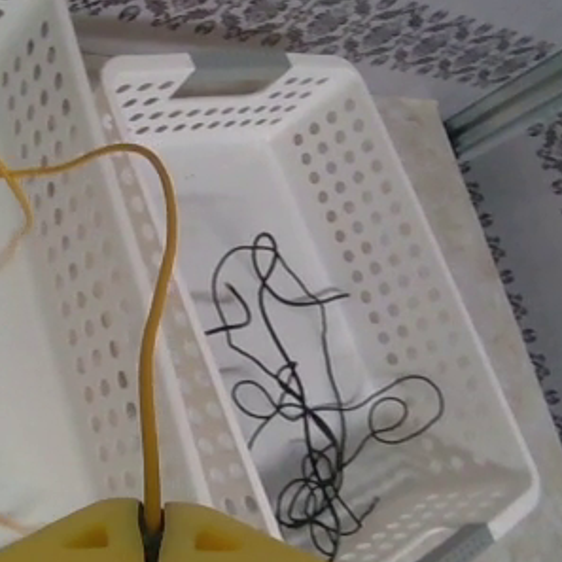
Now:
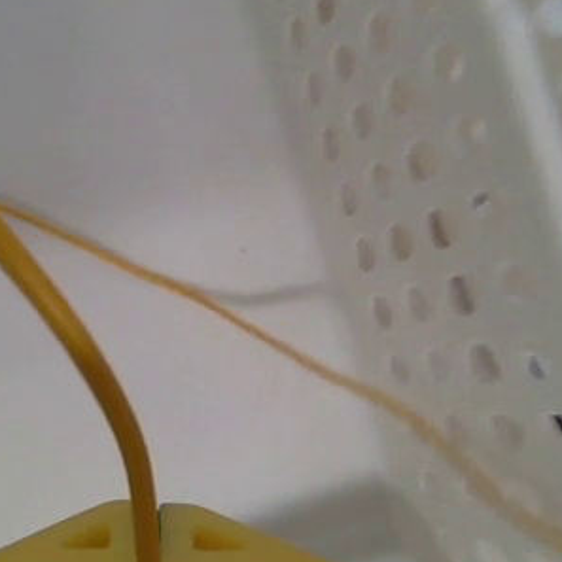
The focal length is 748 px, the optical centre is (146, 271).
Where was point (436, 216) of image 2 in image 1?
[121, 373]
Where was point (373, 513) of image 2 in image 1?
hidden
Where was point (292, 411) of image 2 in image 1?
[48, 478]
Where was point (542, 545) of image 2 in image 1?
hidden
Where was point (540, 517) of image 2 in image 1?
hidden
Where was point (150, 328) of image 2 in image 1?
out of view
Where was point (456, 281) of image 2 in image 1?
[129, 403]
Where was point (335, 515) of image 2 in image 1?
hidden
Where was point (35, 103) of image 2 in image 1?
out of view
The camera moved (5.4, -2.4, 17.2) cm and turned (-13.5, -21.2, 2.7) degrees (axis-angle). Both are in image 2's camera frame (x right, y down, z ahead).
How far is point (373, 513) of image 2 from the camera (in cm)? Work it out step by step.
Same point in image 1: hidden, so can't triangulate
Depth by eye ≈ 19.3 cm
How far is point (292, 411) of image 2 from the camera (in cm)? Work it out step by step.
Same point in image 1: (48, 478)
Lens distortion: small
Corrected for the turn = (48, 478) rotated by (13.5, 21.2, -2.7) degrees = (334, 295)
Parallax in y = 295 - 411 = -116 px
Pixels from centre = 295 - 271 = 24 px
Depth = (focal length · move down - pixels from centre · move ahead) / parallax = (748 · (-2.4) - 24 · 17.2) / (-116) = (-1795.2 - 412.8) / (-116) = -2208 / (-116) = 19.0 cm
